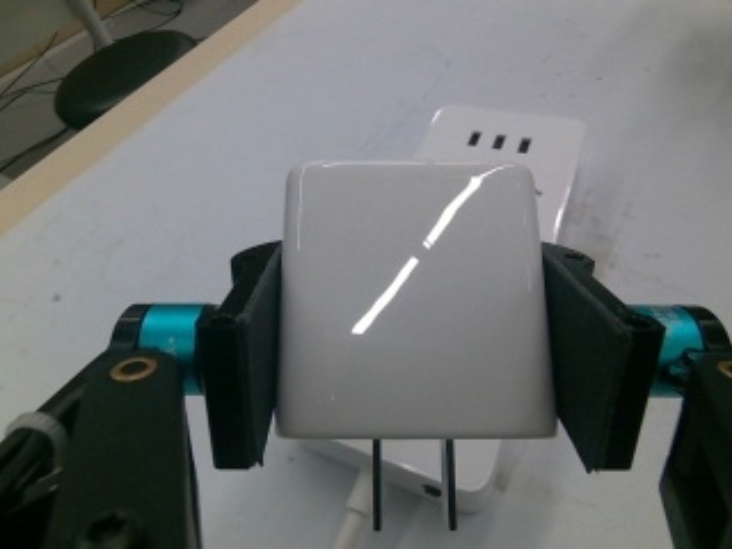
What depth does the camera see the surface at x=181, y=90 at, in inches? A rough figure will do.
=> 18
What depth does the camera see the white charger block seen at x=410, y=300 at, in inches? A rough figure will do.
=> 4
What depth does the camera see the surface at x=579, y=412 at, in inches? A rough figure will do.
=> 3
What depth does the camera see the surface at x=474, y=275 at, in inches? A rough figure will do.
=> 4
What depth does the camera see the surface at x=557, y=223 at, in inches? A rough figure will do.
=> 9
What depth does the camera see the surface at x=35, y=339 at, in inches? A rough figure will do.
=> 11
